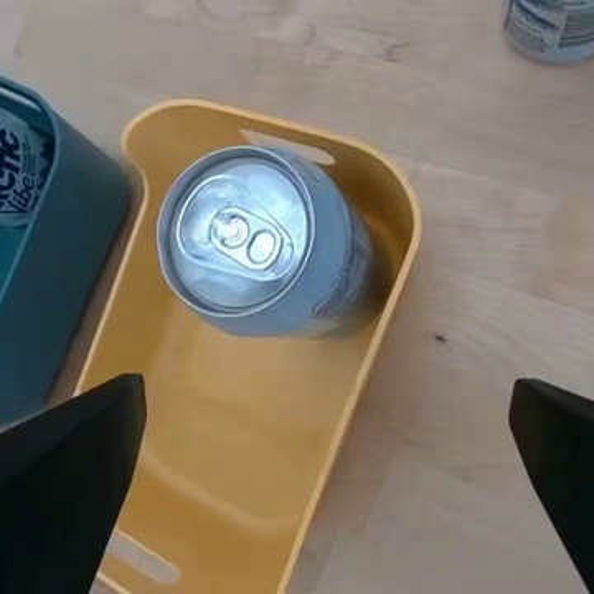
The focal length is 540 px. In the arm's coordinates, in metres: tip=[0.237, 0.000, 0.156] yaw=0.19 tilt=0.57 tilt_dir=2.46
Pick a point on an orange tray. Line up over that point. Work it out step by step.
Orange tray: at (352, 345)
Where the gripper would land: (430, 357)
Error right in the picture ~ -0.038 m
Error up in the picture ~ 0.006 m
Picture right, in the arm's axes = (cos(yaw), sin(yaw)) = (cos(0.19), sin(0.19)) = (0.982, 0.189)
Picture up, in the arm's axes = (-sin(yaw), cos(yaw)) = (-0.189, 0.982)
Move = error right * picture right + error up * picture up = -0.038 * (0.982, 0.189) + 0.006 * (-0.189, 0.982) = (-0.038, -0.001) m
Goal = tip + move = (0.237, 0.000) + (-0.038, -0.001) = (0.199, -0.001) m
Length of the move = sqrt((-0.038)**2 + (-0.001)**2) = 0.038 m
Lined up before moving (within 0.02 m)? 0.038 >= 0.02, so no
